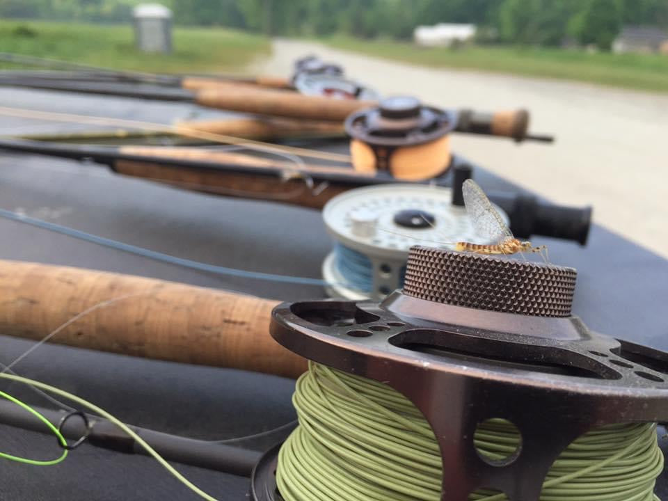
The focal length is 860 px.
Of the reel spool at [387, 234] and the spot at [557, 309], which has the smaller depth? spot at [557, 309]
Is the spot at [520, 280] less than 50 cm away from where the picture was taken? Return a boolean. True
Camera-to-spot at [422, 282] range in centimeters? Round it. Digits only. 25
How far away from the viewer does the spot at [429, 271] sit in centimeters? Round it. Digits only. 25
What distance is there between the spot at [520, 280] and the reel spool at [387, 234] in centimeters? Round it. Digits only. 11
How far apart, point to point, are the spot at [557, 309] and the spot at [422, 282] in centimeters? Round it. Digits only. 4
